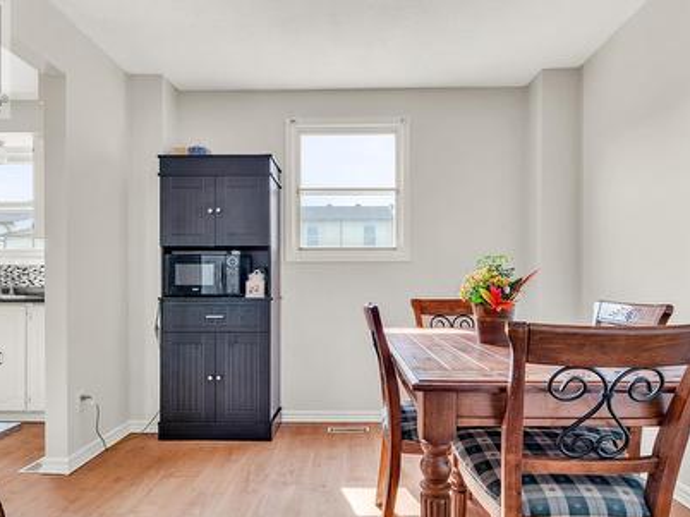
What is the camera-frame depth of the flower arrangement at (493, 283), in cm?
218.6
